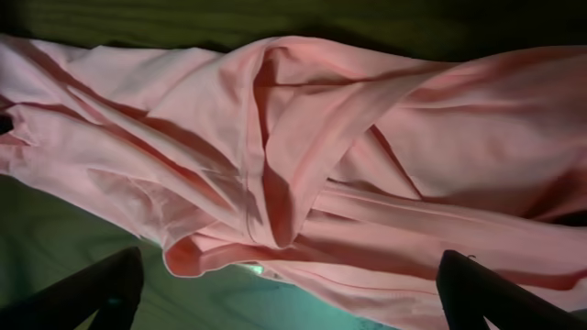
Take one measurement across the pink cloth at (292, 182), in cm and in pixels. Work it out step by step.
Real size ≈ 17.7 cm
Edge pixels: (289, 280), (298, 37)
Size in the image = √((298 − 289)² + (280 − 37)²) = 243 px
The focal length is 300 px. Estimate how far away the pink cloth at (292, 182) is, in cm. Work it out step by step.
Depth = focal length × real size ÷ size in the image = 300 × 17.7 ÷ 243 = 21.9 cm
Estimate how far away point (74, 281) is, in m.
0.069
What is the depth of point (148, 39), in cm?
26.7
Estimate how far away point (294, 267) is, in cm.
21.8
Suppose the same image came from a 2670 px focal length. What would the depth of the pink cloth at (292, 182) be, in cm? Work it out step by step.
Depth = focal length × real size ÷ size in the image = 2670 × 17.7 ÷ 243 = 194.5 cm
